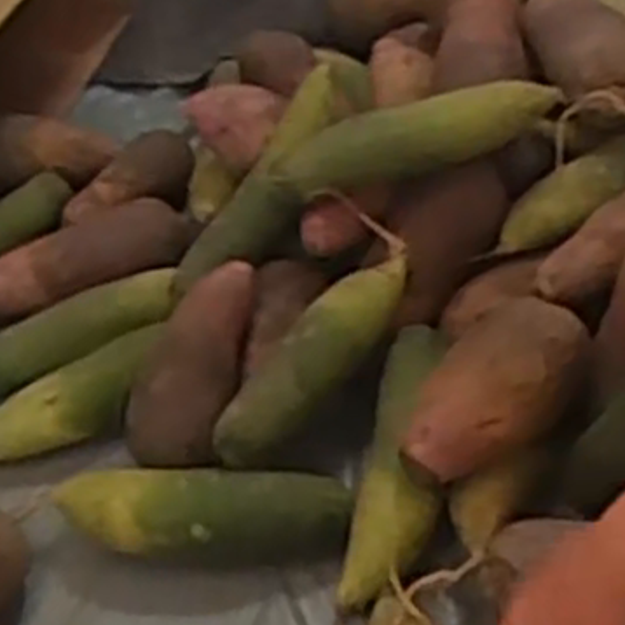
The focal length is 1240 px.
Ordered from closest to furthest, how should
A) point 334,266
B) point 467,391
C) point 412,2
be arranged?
point 467,391, point 334,266, point 412,2

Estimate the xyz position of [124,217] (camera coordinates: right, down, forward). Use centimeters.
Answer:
(-15.2, -7.7, 99.7)

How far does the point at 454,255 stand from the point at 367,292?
9.5cm

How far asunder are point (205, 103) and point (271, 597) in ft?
1.354

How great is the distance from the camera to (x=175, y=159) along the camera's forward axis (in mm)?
1090

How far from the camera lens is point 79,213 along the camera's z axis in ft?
3.359

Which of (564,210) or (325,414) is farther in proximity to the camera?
(564,210)

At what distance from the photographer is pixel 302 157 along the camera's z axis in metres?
0.890

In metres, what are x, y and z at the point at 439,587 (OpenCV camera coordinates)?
(0.078, 0.171, 0.786)

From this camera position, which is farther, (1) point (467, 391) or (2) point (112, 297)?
(2) point (112, 297)

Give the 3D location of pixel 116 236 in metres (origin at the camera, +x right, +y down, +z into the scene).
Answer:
(-0.156, -0.061, 0.980)

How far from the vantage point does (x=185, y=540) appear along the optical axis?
0.815 m

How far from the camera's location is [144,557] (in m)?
0.830

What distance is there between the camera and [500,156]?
3.072 ft

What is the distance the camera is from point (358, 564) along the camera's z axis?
809 mm

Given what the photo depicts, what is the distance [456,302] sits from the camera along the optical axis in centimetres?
93.5

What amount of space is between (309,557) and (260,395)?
112 millimetres

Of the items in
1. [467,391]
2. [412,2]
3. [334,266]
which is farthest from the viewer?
[412,2]

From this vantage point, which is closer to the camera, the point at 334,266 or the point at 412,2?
the point at 334,266

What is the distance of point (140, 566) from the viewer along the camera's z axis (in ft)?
2.719

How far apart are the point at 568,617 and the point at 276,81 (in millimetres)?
663

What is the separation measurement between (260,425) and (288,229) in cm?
16.3

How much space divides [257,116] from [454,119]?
170 millimetres
